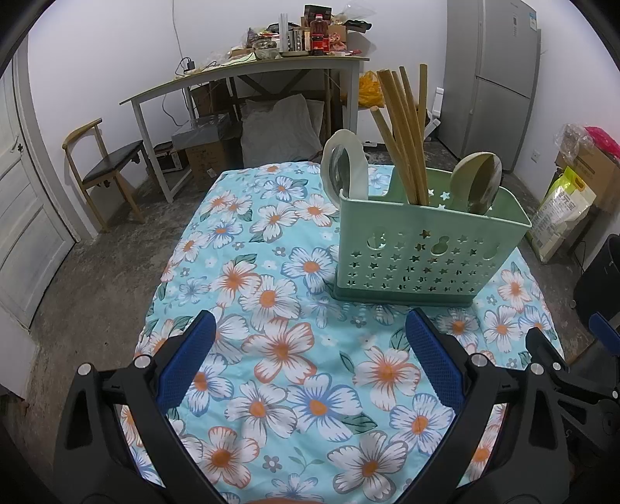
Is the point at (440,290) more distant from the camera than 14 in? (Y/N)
N.
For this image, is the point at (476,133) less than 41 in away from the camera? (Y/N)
N.
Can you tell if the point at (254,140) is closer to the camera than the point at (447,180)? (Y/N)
N.
